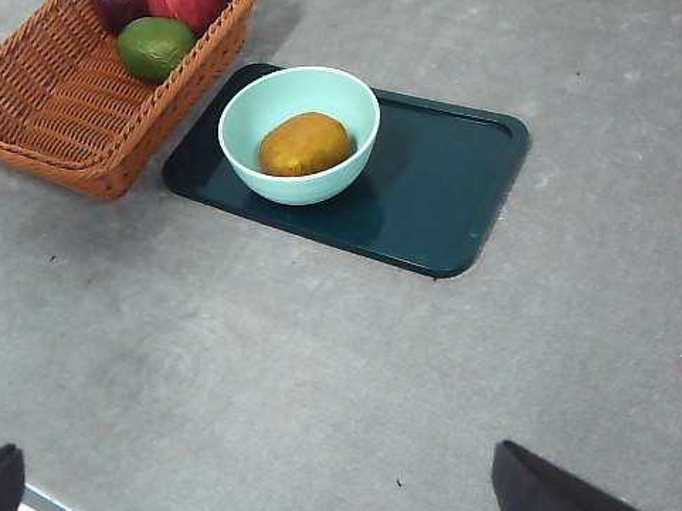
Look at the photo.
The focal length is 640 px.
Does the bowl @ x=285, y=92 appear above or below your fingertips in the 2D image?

above

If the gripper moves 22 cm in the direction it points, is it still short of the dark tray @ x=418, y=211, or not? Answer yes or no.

yes

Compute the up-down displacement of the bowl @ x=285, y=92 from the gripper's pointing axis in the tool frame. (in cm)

up 4.9 cm

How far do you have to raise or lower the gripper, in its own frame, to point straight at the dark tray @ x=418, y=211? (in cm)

down 3.3 cm

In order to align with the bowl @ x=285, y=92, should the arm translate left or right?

right

